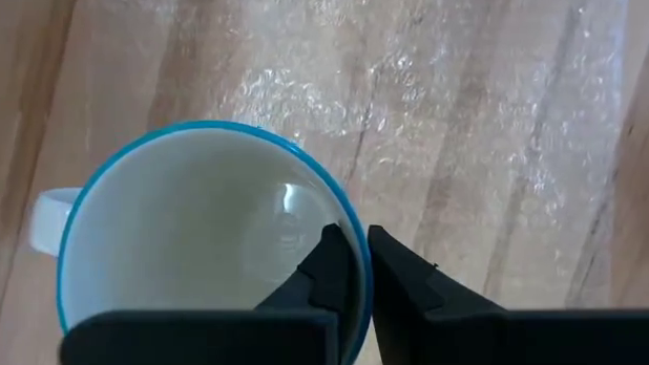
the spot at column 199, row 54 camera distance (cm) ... 20.9
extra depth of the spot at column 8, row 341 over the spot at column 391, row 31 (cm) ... 3.2
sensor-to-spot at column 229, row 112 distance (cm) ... 20.8
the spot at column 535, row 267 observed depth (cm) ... 18.8
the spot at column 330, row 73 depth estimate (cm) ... 20.0
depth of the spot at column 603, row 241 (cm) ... 18.3
